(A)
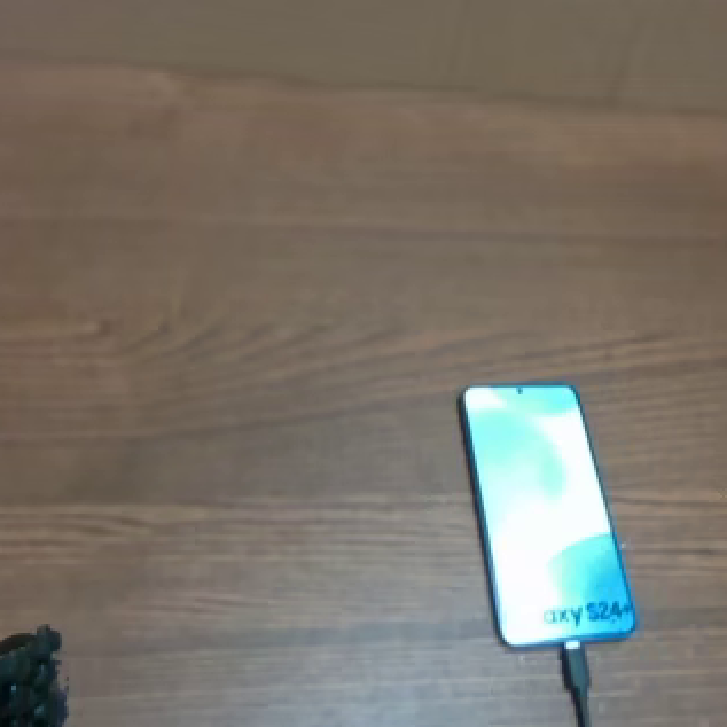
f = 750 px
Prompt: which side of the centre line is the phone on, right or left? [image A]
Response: right

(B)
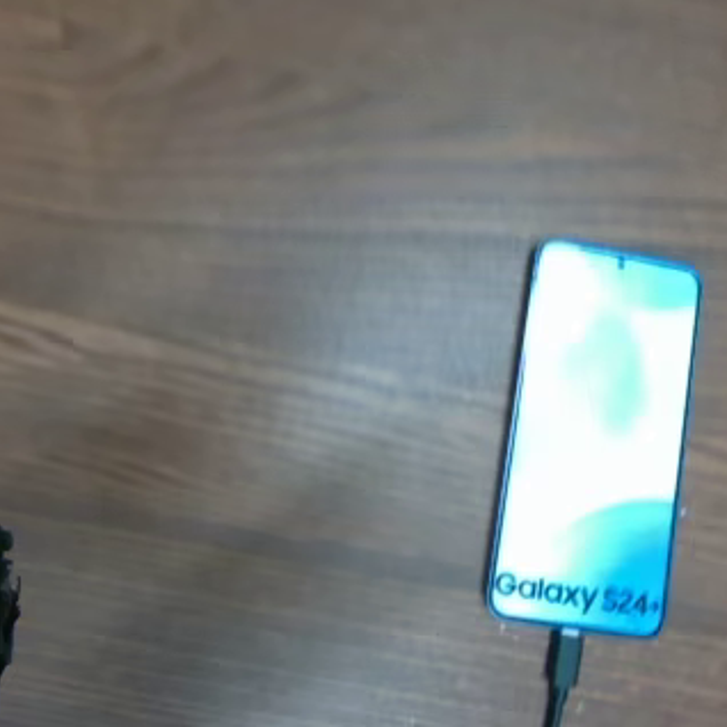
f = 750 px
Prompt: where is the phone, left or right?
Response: right

